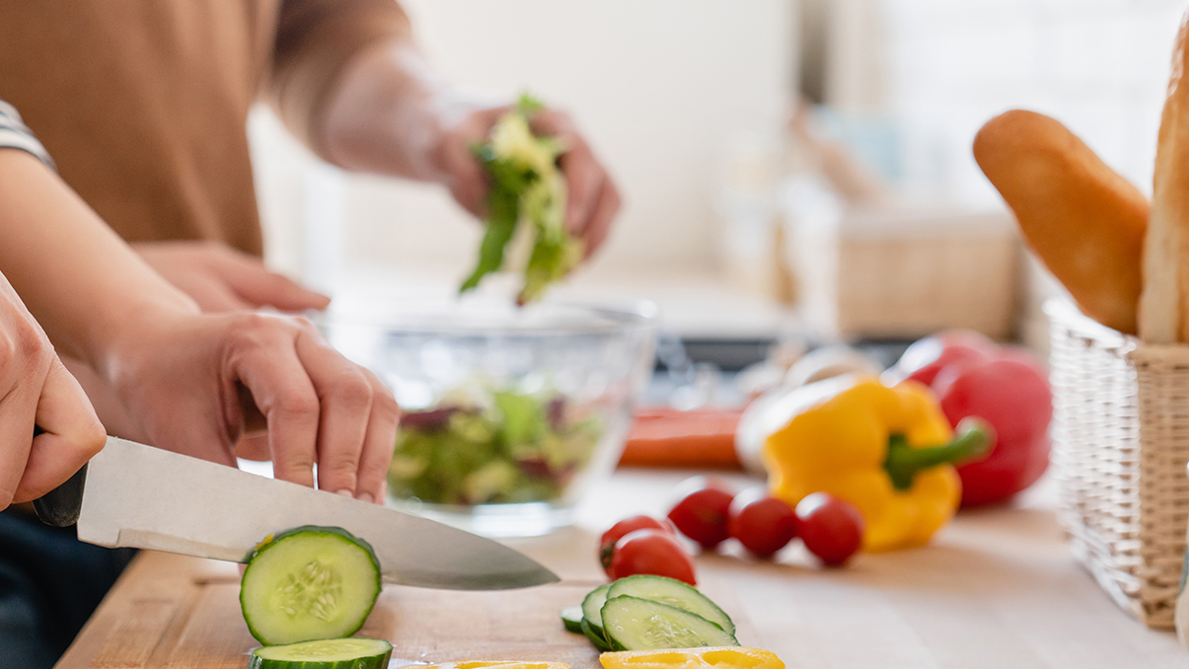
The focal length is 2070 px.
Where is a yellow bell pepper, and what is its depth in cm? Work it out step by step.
Pixel: (876, 460)
Endpoints: (762, 445), (984, 454)
Apparent size = sqrt((984 - 762)^2 + (454 - 445)^2) = 222 px
True size ≈ 12.6 cm
Depth = focal length * true size / apparent size = 2070 * 12.6 / 222 = 117.5 cm
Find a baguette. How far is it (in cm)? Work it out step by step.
Pixel: (1070, 212)
Endpoints: (1003, 113), (1136, 331)
Apparent size = sqrt((1136 - 1003)^2 + (331 - 113)^2) = 255 px
True size ≈ 12.0 cm
Depth = focal length * true size / apparent size = 2070 * 12.0 / 255 = 97.4 cm
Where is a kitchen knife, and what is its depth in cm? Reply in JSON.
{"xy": [158, 485], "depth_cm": 88.6}
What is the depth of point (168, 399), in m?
0.933
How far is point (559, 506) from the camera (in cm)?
114.7
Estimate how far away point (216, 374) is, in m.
0.924
